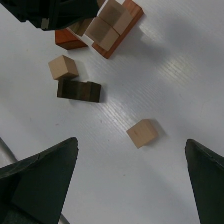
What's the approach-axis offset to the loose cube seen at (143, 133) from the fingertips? The axial distance from the jaws to the loose cube seen at (143, 133) is 73 mm.
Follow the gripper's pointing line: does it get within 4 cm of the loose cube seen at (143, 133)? no
